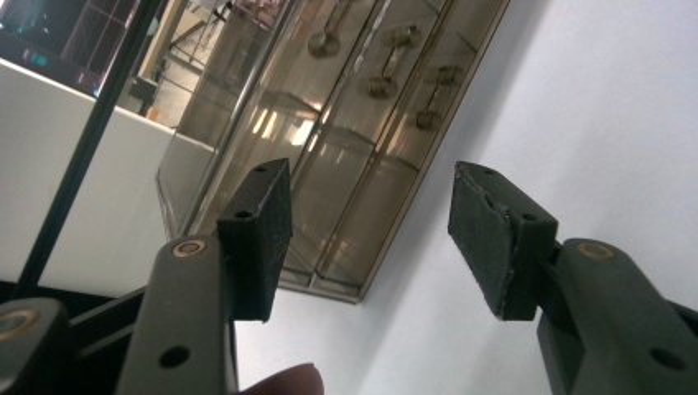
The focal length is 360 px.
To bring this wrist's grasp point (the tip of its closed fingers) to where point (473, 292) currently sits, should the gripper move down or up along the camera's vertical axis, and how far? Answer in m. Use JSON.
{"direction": "down", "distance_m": 0.035}

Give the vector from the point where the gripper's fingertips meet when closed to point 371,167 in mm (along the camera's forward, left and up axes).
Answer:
(64, -1, 21)

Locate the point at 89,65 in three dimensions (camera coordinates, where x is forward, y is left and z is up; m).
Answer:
(1.172, 0.855, 0.438)

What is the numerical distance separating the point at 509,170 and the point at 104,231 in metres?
1.408

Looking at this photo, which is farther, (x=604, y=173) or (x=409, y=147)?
(x=409, y=147)

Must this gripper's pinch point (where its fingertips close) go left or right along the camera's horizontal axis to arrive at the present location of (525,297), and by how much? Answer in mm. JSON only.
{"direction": "right", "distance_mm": 30}

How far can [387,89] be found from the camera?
6.58 inches

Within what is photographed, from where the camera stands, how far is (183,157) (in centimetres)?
19.9

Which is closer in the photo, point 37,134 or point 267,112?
point 267,112

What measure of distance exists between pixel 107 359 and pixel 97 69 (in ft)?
4.743

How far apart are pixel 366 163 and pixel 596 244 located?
0.112m

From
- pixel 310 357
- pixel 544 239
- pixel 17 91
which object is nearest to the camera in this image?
pixel 544 239

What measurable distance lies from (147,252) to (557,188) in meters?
1.446

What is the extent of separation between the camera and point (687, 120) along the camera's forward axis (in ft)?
0.389

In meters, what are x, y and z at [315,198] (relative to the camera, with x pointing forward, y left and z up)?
(0.166, 0.015, -0.001)

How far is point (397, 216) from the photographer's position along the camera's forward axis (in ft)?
0.640

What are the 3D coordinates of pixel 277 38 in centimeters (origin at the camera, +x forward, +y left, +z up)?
(13.9, 2.7, 6.2)

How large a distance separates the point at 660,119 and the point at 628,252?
49mm

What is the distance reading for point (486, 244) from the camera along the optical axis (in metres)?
0.088

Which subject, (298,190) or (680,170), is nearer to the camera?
(680,170)

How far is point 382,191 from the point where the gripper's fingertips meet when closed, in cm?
7.4

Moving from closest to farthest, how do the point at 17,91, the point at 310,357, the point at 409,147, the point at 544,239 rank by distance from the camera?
the point at 544,239 < the point at 409,147 < the point at 310,357 < the point at 17,91

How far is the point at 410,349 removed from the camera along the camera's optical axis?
0.168 meters

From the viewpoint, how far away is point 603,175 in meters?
0.132

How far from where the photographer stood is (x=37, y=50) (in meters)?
1.098

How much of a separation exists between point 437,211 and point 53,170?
1375mm

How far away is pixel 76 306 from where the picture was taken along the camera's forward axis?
44.14 inches
